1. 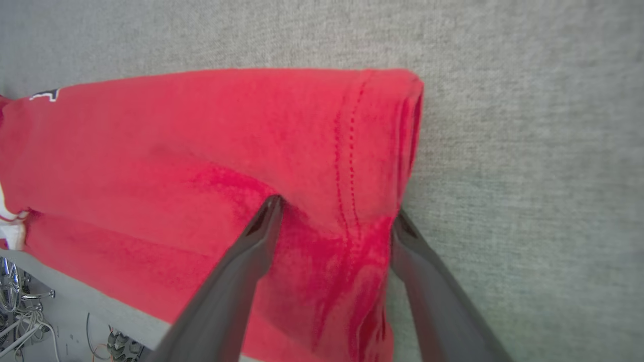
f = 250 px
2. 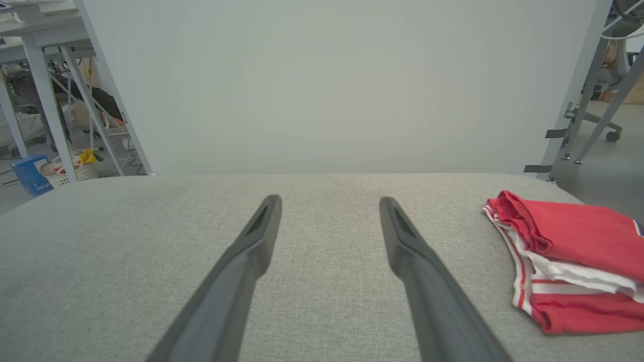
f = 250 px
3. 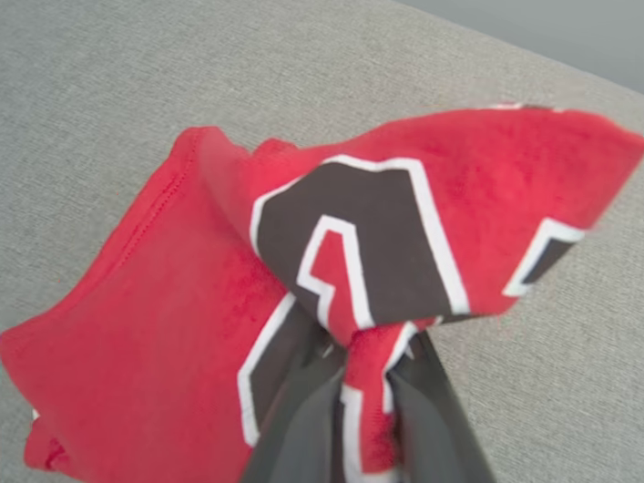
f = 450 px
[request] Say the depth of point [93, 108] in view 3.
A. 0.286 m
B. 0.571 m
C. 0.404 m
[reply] A. 0.286 m
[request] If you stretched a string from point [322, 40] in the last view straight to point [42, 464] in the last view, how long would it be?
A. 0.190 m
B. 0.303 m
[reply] B. 0.303 m
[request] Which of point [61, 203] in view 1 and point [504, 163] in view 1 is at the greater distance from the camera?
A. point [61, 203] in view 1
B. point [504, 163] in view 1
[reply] A. point [61, 203] in view 1
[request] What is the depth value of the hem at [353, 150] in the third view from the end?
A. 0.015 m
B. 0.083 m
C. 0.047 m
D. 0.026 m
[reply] B. 0.083 m
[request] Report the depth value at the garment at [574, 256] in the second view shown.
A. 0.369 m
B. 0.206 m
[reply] B. 0.206 m
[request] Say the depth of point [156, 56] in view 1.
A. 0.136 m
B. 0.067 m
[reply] A. 0.136 m
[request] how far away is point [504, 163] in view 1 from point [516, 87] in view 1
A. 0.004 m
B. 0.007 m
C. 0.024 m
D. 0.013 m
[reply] C. 0.024 m
